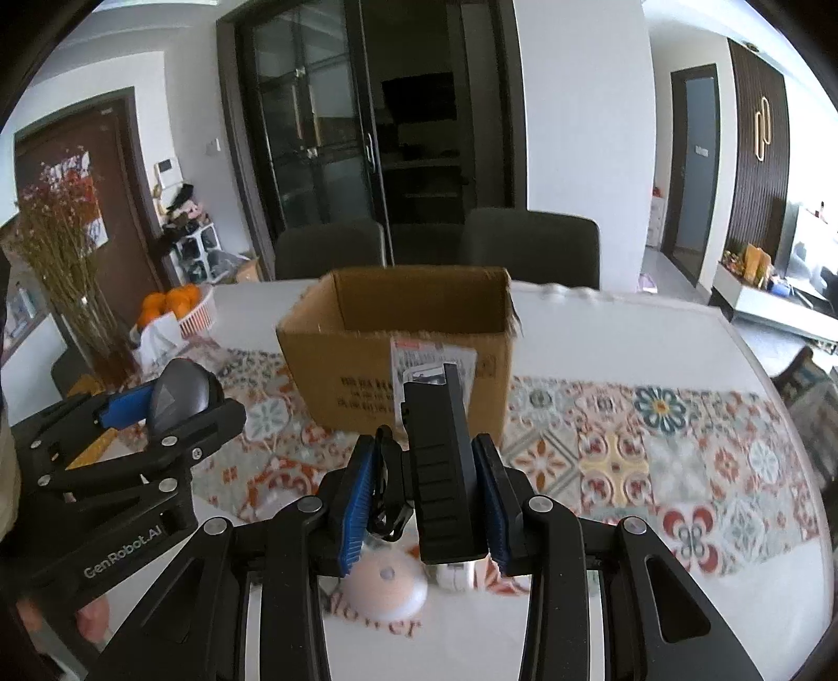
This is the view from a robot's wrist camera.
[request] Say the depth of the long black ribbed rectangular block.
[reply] 99 millimeters
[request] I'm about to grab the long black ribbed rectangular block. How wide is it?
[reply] 20 millimeters
